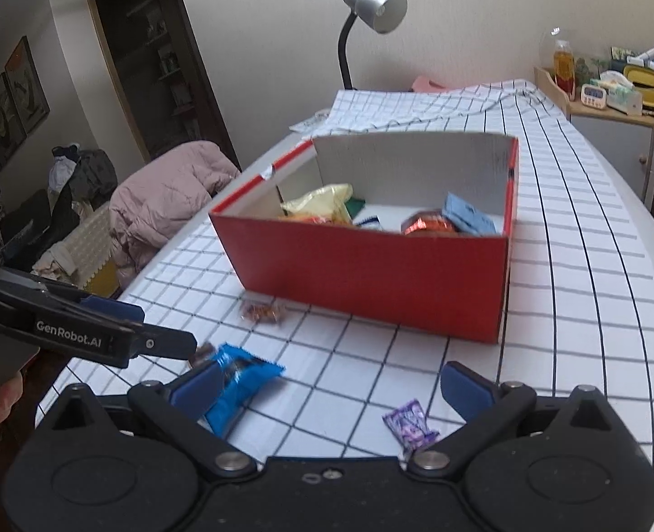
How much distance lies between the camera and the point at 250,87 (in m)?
1.241

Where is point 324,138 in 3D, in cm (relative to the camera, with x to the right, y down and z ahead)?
(-0.4, -18.0, 45.4)

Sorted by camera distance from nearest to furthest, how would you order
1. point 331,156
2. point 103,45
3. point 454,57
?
point 331,156, point 454,57, point 103,45

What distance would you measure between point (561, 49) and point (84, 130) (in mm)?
2434

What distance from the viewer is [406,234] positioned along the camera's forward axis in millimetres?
219

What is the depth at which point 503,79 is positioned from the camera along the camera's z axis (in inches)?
35.99

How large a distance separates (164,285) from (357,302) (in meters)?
0.310

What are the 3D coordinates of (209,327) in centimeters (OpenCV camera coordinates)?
(-13.3, 6.8, 36.3)

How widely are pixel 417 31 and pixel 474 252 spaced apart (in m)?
1.099

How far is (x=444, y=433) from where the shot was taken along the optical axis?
20.7 cm

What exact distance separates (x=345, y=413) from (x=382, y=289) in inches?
4.09

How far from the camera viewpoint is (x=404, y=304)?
274 mm

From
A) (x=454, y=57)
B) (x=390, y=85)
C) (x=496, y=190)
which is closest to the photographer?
(x=496, y=190)

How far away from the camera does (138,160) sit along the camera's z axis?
6.656 feet

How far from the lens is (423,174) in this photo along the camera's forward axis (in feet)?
1.355

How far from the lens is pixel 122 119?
1.835 meters

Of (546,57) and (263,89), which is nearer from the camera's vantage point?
(546,57)

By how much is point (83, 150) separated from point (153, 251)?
50.85 inches

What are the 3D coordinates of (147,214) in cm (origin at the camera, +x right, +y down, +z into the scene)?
(-62.8, -18.6, 105.9)

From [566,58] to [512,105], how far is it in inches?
10.40

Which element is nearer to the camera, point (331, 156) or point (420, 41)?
point (331, 156)

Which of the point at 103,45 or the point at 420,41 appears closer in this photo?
the point at 420,41

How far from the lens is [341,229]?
24.6 centimetres
